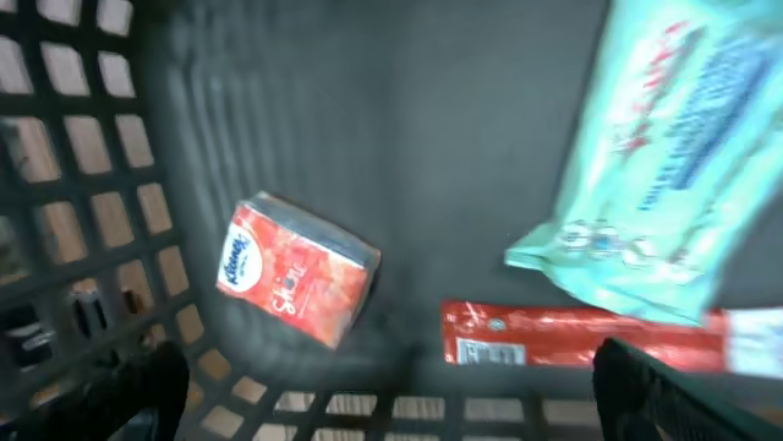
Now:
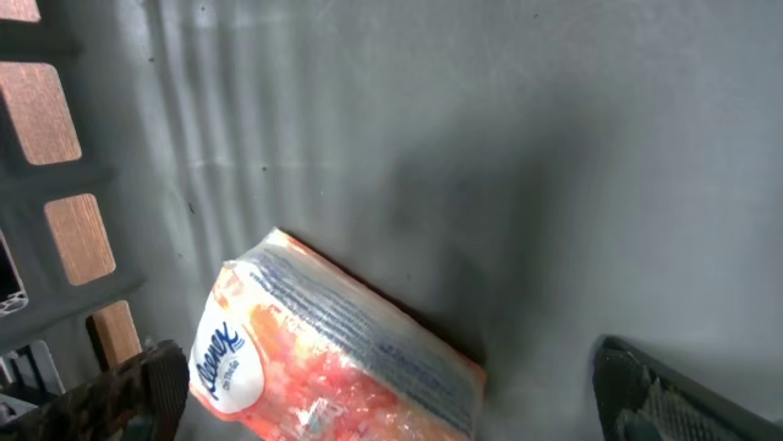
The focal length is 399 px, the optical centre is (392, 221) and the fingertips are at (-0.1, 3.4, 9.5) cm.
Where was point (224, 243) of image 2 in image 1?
[231, 209]
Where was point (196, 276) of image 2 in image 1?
[215, 233]
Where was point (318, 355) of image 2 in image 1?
[289, 239]
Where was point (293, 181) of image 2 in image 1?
[270, 171]
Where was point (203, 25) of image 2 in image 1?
[216, 89]
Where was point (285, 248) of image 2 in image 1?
[267, 198]
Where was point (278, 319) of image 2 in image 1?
[267, 224]
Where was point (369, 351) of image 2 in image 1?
[314, 235]
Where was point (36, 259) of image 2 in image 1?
[134, 219]
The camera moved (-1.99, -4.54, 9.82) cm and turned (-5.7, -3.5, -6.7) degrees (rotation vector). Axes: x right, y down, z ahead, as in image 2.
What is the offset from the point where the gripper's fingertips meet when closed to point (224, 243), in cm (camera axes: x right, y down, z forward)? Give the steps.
In image 1: (231, 209)
Lens distortion: small
With the camera's turn undone = (231, 209) rotated by (5.7, 3.5, 6.7) degrees = (262, 153)
Shift in y = 153 - 243 = -90 px
Pixels from centre = 153 - 221 = -68 px
Depth = (focal length · move down - pixels from centre · move ahead) / shift = (399 · (-4.54) - (-68) · 9.82) / (-90) = (-1811.46 - (-667.76)) / (-90) = -1143.7 / (-90) = 12.7 cm
Right of the camera = (x - centre x) · depth / focal length = (224 - 392) · 12.7 / 399 = -5.3 cm
Down from the camera = (y - centre y) · depth / focal length = (243 - 221) · 12.7 / 399 = 0.7 cm
Offset = (right, down, depth) - fingertips = (-5.3, 0.7, 12.7) - (-0.1, 3.4, 9.5) = (-5.2, -2.7, 3.2) cm
Between the fingers? no
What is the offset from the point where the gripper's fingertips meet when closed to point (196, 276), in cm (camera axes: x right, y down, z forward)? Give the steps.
In image 1: (215, 233)
Lens distortion: small
With the camera's turn undone = (215, 233) rotated by (5.7, 3.5, 6.7) degrees = (245, 175)
Shift in y = 175 - 276 = -101 px
Pixels from centre = 175 - 221 = -46 px
Depth = (focal length · move down - pixels from centre · move ahead) / shift = (399 · (-4.54) - (-46) · 9.82) / (-101) = (-1811.46 - (-451.72)) / (-101) = -1359.74 / (-101) = 13.5 cm
Right of the camera = (x - centre x) · depth / focal length = (196 - 392) · 13.5 / 399 = -6.6 cm
Down from the camera = (y - centre y) · depth / focal length = (276 - 221) · 13.5 / 399 = 1.9 cm
Offset = (right, down, depth) - fingertips = (-6.6, 1.9, 13.5) - (-0.1, 3.4, 9.5) = (-6.5, -1.5, 4.0) cm
Between the fingers? no
